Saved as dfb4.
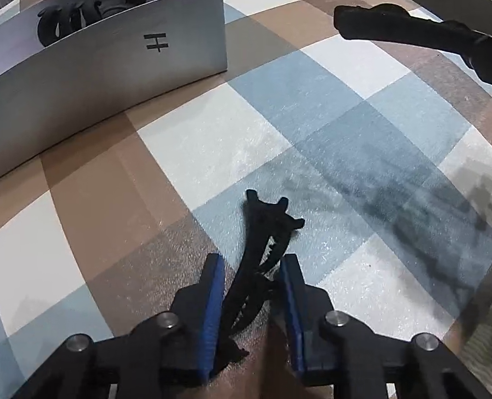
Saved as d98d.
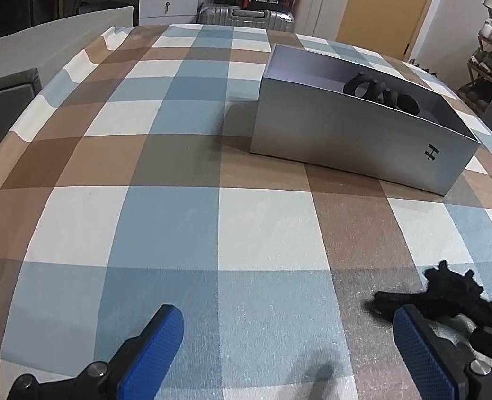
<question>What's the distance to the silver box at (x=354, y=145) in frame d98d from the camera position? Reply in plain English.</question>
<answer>The distance between the lens and the silver box at (x=354, y=145) in frame d98d is 0.206 m.</answer>
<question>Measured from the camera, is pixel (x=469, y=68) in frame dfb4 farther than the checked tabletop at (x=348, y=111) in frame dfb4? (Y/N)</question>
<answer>Y</answer>
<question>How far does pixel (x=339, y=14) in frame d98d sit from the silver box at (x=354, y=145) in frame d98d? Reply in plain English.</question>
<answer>As the crow flies, the silver box at (x=354, y=145) in frame d98d to pixel (x=339, y=14) in frame d98d is 1.662 m.</answer>
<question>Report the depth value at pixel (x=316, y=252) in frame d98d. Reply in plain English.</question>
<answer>The z-distance from the camera to pixel (x=316, y=252) in frame d98d is 0.168 m.</answer>
